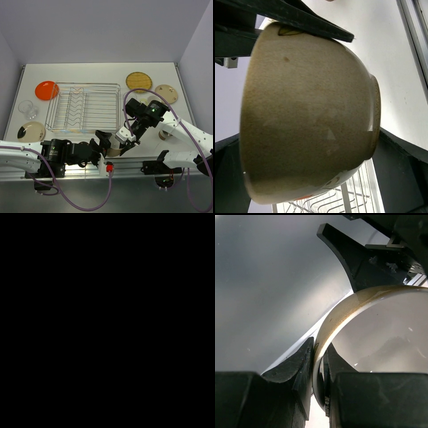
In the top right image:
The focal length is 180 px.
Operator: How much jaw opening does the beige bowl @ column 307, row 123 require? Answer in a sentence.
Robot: I'd say 6.7 centimetres.
